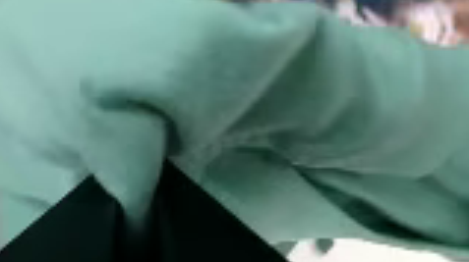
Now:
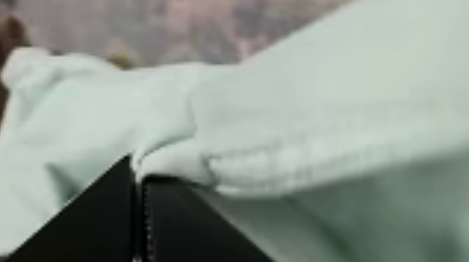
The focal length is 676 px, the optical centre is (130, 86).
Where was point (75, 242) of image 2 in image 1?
on the gripper
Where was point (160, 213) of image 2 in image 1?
on the gripper
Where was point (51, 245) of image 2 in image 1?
on the gripper
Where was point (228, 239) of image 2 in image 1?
on the gripper
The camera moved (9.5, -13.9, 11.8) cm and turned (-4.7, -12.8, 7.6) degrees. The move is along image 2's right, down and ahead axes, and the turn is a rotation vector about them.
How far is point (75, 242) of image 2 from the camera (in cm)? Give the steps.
Same point in image 1: it moves with the camera, so can't triangulate
Depth ≈ 13.7 cm
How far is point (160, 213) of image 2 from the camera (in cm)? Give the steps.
Same point in image 1: it moves with the camera, so can't triangulate
Depth ≈ 15.6 cm
